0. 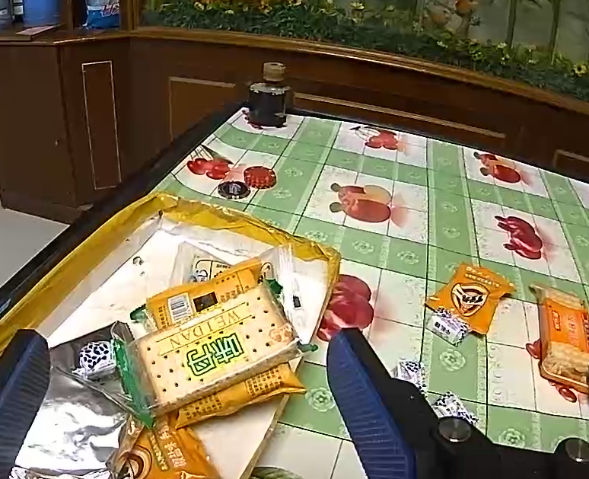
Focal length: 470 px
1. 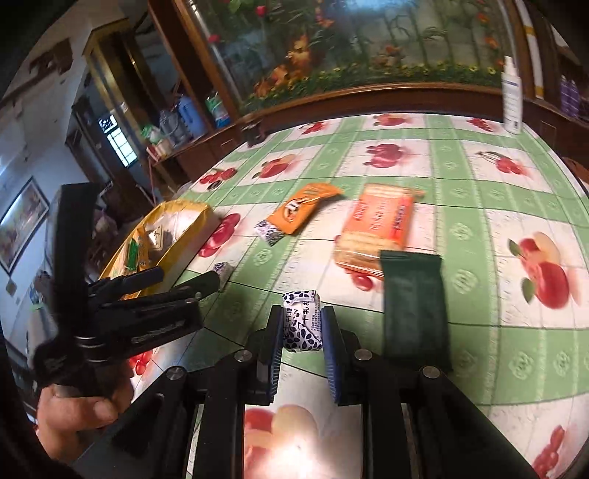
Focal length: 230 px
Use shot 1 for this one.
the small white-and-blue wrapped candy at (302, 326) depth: 113mm
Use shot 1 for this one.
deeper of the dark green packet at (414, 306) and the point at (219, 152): The point at (219, 152)
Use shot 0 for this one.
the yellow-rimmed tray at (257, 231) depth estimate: 422mm
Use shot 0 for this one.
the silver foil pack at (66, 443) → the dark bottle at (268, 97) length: 582mm
